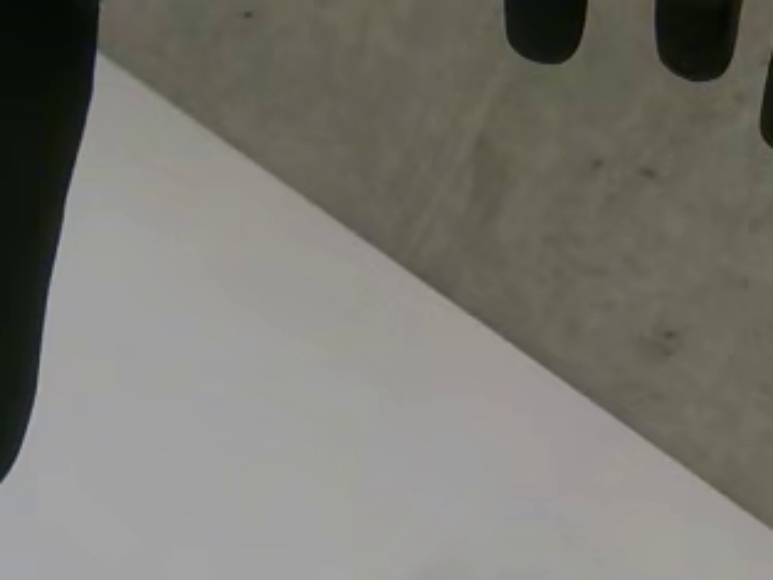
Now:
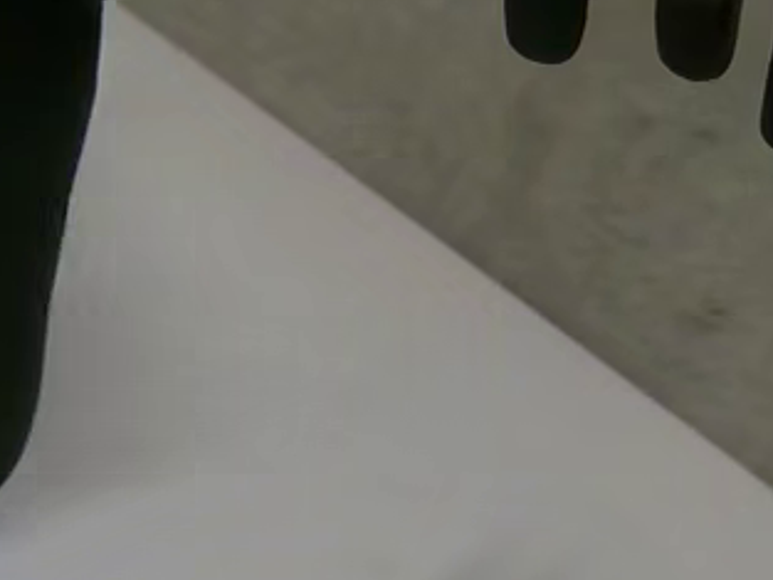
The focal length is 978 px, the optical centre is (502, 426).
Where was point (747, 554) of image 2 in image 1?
[708, 561]
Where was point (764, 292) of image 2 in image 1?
[715, 317]
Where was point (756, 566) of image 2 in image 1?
[718, 572]
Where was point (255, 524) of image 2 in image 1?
[280, 562]
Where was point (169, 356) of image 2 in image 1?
[182, 405]
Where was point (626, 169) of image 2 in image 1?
[584, 204]
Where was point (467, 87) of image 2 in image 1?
[432, 126]
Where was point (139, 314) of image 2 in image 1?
[150, 365]
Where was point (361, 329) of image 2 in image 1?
[348, 366]
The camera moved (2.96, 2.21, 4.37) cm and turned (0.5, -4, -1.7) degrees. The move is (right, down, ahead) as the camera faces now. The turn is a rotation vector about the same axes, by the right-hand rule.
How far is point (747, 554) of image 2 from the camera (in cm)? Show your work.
Same point in image 1: (708, 561)
Lens distortion: small
With the camera's turn undone = (708, 561) rotated by (-0.5, 4, 1.7) degrees = (776, 579)
Parallax in x = 776 - 747 = 29 px
Pixels from centre = 776 - 502 = 274 px
Depth = (focal length * move right - pixels from centre * move ahead) / parallax = (978 * 2.96 - 274 * 4.37) / 29 = (2894.88 - 1197.38) / 29 = 1697.5 / 29 = 58.5 cm
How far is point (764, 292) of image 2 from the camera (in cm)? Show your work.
Same point in image 1: (715, 317)
Lens distortion: small
With the camera's turn undone = (715, 317) rotated by (-0.5, 4, 1.7) degrees = (791, 331)
Parallax in y = 331 - 292 = 39 px
Pixels from centre = 331 - 426 = -95 px
Depth = (focal length * move down - pixels from centre * move ahead) / parallax = (978 * 2.21 - (-95) * 4.37) / 39 = (2161.38 - (-415.15)) / 39 = 2576.53 / 39 = 66.1 cm
